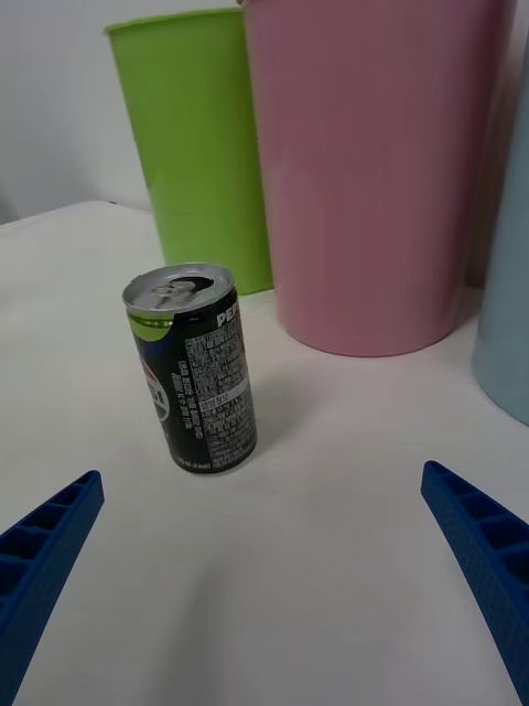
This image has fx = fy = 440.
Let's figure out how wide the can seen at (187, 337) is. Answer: about 1.9 inches
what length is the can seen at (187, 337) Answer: about 4.4 inches
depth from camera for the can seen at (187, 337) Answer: about 7.3 inches
